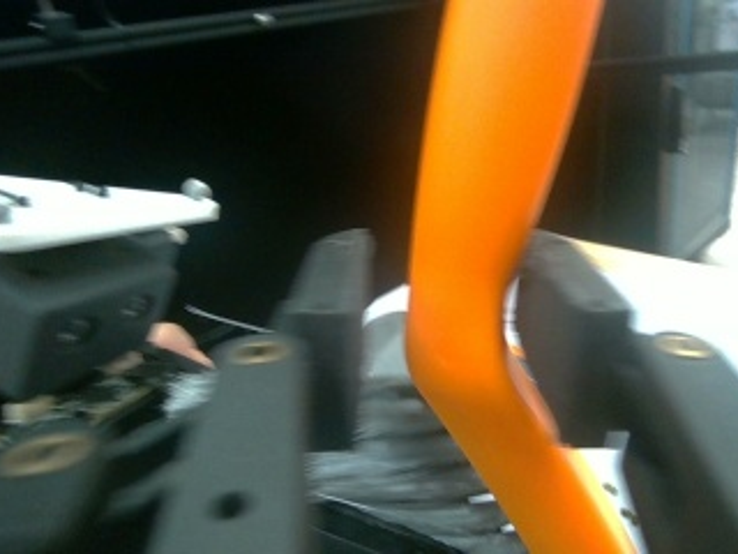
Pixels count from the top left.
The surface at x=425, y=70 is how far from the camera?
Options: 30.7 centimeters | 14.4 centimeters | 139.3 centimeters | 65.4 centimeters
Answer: 139.3 centimeters
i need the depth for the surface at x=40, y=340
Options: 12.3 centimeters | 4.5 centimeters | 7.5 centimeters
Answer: 12.3 centimeters
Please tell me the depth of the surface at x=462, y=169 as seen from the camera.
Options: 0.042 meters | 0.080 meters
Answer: 0.080 meters
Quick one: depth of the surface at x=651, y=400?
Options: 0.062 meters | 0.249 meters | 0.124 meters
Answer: 0.062 meters
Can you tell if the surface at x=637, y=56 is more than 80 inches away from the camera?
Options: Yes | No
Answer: No
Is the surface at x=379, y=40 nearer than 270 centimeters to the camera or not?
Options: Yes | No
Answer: Yes
